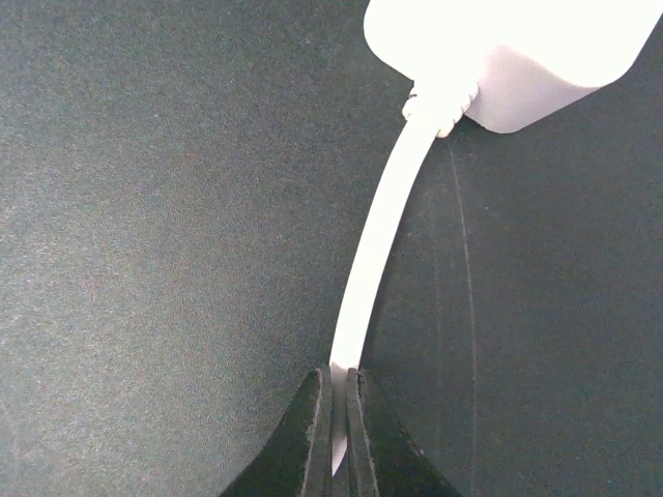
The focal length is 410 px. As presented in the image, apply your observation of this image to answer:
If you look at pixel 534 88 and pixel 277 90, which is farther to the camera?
pixel 277 90

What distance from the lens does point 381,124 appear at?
0.328ft

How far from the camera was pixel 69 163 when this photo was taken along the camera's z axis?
0.307 feet

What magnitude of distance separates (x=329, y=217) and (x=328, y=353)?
3.4cm

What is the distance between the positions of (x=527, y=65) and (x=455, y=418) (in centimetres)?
8.5

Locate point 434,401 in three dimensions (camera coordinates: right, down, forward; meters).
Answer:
(0.028, 0.039, 0.106)

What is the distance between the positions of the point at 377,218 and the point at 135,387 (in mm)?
70

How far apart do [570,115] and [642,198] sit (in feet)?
0.099

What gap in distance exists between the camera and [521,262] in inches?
4.16

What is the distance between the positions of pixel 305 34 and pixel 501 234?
2.74 inches

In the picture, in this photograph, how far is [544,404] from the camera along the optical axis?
0.359 ft

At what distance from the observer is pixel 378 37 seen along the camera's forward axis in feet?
0.305

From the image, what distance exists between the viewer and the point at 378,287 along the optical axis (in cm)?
10.2

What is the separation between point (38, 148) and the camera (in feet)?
0.304

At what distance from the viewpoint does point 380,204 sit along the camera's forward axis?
91mm

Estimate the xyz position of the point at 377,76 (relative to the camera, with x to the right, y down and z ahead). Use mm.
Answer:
(12, -43, 99)

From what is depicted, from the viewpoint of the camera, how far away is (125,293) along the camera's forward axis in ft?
0.316

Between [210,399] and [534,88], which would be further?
[210,399]

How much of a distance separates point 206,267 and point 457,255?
0.062 metres

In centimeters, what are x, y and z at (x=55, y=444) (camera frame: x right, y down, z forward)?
(-6.5, 4.6, 9.6)
